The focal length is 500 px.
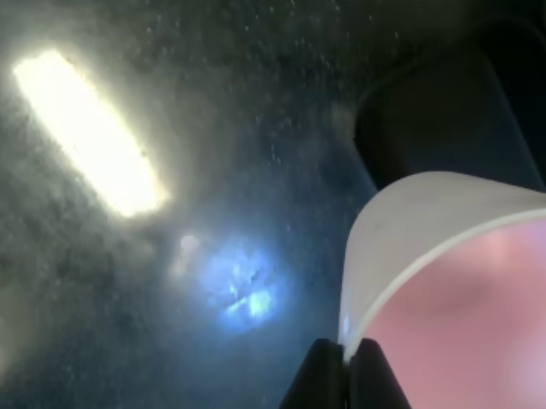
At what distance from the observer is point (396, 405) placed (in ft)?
0.229

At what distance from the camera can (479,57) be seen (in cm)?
23.0

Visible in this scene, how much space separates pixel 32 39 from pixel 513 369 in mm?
231

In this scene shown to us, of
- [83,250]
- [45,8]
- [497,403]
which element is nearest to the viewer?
[497,403]

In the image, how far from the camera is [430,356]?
0.139 meters

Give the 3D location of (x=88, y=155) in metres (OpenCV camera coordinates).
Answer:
(-0.086, -0.023, 0.243)

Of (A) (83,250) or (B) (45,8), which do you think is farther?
(A) (83,250)

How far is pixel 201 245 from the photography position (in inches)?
10.09

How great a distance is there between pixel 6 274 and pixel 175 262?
82mm

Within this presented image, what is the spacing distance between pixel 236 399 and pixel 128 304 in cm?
8.2

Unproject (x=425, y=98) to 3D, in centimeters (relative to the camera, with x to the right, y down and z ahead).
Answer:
(7.2, -5.0, 23.0)

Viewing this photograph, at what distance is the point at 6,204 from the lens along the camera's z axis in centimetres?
24.7

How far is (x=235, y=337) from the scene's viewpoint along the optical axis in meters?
0.270

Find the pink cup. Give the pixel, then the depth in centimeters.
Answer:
(543, 346), 11.9 centimeters

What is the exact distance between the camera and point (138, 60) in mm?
235

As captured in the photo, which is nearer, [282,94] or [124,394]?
[282,94]

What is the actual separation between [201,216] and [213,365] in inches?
3.34

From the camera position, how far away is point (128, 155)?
0.244 meters
